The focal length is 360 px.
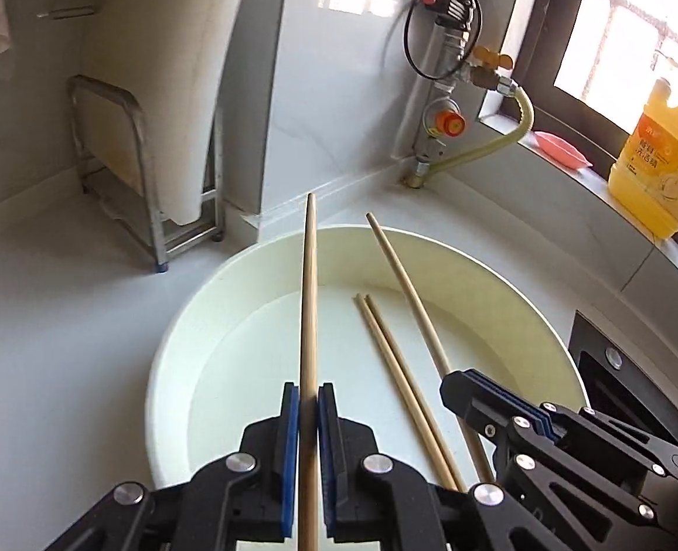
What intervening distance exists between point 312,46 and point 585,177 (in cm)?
42.0

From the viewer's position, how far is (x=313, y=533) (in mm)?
84

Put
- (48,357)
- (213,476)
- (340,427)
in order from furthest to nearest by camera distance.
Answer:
1. (48,357)
2. (340,427)
3. (213,476)

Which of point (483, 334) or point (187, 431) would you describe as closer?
point (187, 431)

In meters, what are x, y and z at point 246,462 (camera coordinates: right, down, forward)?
(-0.020, 0.042, 0.071)

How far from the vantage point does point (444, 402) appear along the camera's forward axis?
0.508ft

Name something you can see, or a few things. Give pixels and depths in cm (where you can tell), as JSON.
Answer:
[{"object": "cream round basin", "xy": [186, 320], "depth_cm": 19.6}, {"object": "metal rack", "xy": [132, 168]}, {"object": "yellow detergent jug", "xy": [666, 162]}, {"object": "wooden chopstick", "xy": [309, 309], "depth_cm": 15.1}]

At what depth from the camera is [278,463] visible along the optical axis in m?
0.07

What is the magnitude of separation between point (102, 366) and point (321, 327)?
0.18m

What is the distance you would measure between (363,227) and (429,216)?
232mm

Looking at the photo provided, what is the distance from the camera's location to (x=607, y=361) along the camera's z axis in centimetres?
37.0

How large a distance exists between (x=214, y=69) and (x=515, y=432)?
256 mm

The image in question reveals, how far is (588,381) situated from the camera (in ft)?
1.13

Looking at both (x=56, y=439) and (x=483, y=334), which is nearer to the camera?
(x=56, y=439)

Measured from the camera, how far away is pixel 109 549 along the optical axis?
40mm

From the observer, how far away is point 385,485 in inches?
2.61

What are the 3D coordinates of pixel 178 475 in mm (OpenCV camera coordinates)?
(-77, 97, 143)

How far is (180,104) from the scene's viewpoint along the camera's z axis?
20.8cm
